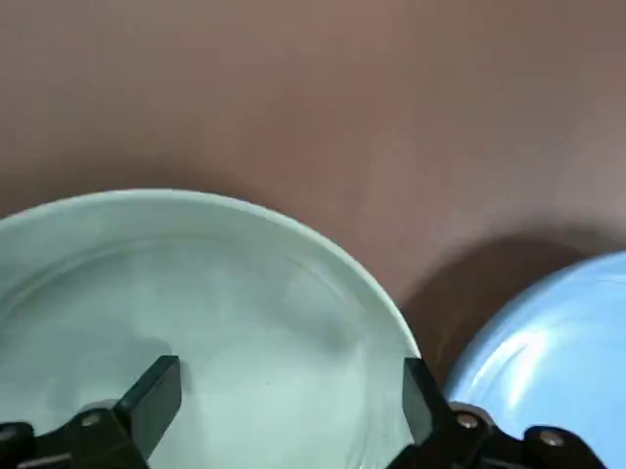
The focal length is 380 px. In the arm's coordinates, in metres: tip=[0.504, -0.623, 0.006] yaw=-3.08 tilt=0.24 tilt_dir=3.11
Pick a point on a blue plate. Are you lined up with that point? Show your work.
Blue plate: at (546, 362)
Going straight down, the gripper lands at: (294, 362)
Offset right in the image ≈ 0.120 m
Offset up in the image ≈ -0.011 m
Image right, in the arm's axes = (cos(yaw), sin(yaw)) = (cos(-3.08), sin(-3.08)) = (-0.998, -0.062)
Image up, in the arm's axes = (-sin(yaw), cos(yaw)) = (0.062, -0.998)
Move = offset right * image right + offset up * image up = 0.120 * (-0.998, -0.062) + (-0.011) * (0.062, -0.998) = (-0.120, 0.004) m
New position = tip + move = (0.504, -0.623) + (-0.120, 0.004) = (0.384, -0.619) m
Distance to move = sqrt((-0.120)^2 + 0.004^2) = 0.120 m
Lined up (within 0.02 m)? 0.120 >= 0.02, so no
